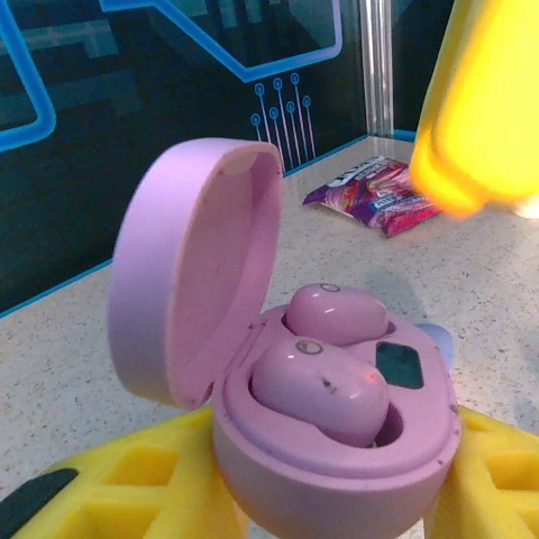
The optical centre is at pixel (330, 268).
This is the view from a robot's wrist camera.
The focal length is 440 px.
Prompt: What are the coordinates, in m, of the earbud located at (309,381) in a camera-centered frame with axes x right, y down, z forward?
Response: (-0.003, 0.016, 0.061)

Prompt: in camera coordinates (x right, y down, z forward), what is the position of the lid? use m.
Response: (-0.019, 0.008, 0.050)

